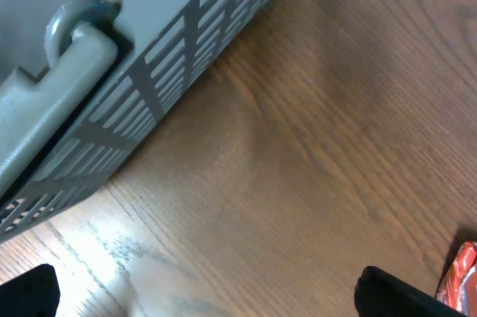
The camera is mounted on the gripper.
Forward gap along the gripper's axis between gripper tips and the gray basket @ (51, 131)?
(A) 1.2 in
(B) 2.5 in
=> (A) 1.2 in
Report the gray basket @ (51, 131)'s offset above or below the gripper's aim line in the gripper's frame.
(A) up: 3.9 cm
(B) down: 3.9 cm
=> (A) up: 3.9 cm
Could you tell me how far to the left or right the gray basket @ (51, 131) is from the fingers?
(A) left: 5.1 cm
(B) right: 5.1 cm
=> (A) left: 5.1 cm
